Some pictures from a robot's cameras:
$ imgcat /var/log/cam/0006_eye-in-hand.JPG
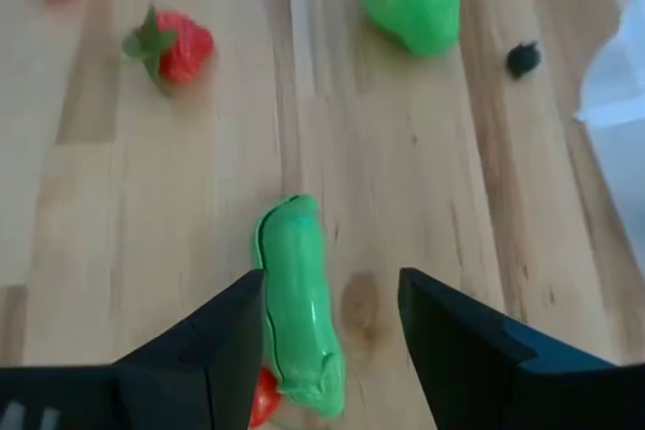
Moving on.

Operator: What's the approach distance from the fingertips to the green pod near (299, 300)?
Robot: About 3.5 cm along the axis.
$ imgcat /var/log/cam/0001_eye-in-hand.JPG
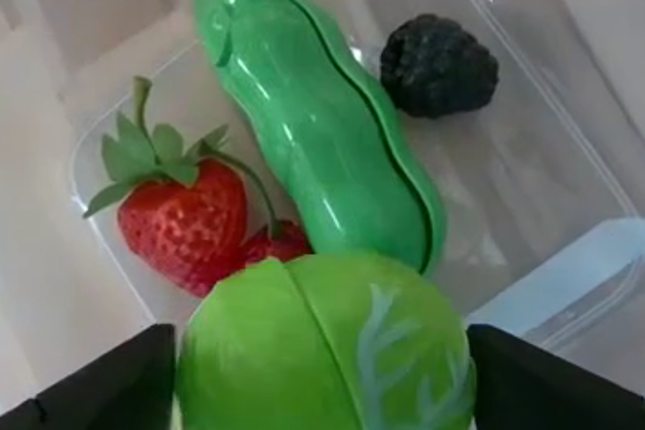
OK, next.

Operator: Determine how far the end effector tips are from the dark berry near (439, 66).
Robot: 7.0 cm.
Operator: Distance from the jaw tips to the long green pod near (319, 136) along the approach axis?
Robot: Close to 3.3 cm.
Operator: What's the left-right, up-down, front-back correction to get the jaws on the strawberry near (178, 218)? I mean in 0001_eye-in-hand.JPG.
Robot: 3.3 cm to the left, 1.6 cm up and 3.3 cm forward to reach the strawberry near (178, 218).
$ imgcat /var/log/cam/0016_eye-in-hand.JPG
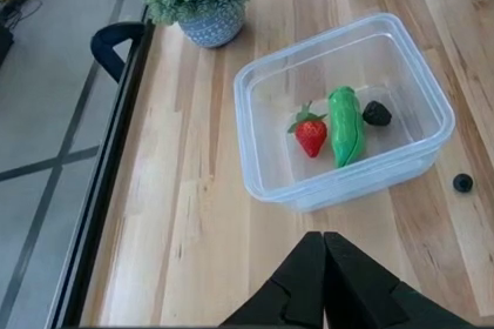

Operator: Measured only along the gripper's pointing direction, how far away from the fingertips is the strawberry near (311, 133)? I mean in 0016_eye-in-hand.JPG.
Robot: Around 26.3 cm to go.
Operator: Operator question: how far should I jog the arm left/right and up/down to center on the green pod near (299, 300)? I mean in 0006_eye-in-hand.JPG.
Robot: Shift it 1.1 cm to the left and 2.7 cm down.
